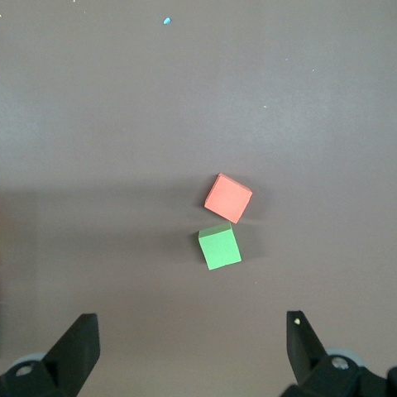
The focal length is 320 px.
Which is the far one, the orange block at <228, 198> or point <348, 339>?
Point <348, 339>.
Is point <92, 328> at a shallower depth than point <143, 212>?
Yes.
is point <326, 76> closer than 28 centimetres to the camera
No.
